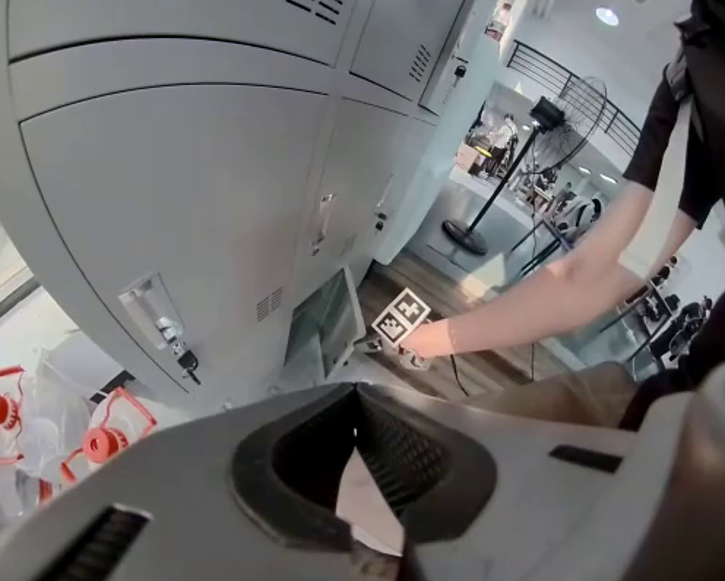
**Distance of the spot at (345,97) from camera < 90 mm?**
no

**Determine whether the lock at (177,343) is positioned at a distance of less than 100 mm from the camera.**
no

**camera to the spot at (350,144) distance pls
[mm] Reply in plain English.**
I'd say 297 mm.

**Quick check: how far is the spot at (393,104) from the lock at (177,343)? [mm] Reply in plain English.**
Around 506 mm.

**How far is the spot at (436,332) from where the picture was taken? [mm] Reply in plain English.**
That's 386 mm.

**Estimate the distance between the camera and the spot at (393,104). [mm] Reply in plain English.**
Around 317 mm.

